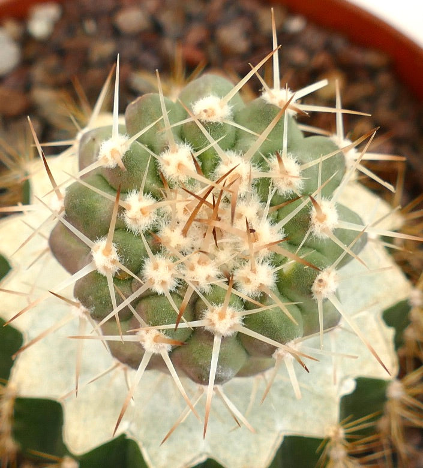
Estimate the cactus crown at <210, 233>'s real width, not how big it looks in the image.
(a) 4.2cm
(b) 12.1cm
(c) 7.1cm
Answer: a
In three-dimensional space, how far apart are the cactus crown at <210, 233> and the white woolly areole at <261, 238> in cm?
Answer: 0.5cm.
